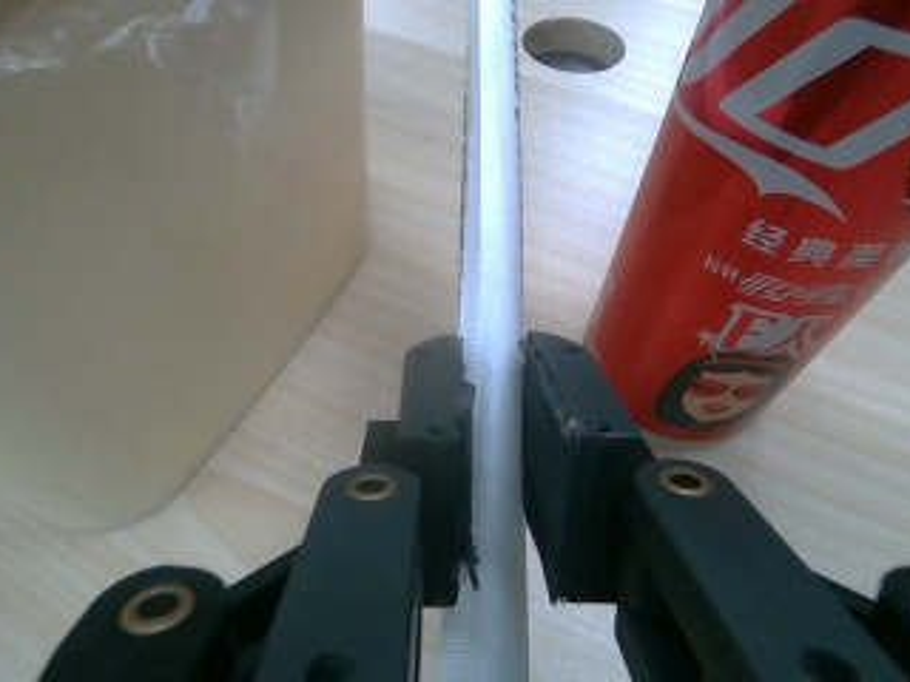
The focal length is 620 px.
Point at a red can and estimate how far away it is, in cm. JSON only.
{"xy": [854, 106], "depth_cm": 8.9}
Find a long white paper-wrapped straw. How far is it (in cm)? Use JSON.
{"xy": [487, 618], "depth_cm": 7.9}
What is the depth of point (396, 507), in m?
0.065
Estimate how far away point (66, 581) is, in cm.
15.6
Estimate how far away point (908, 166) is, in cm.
9.4
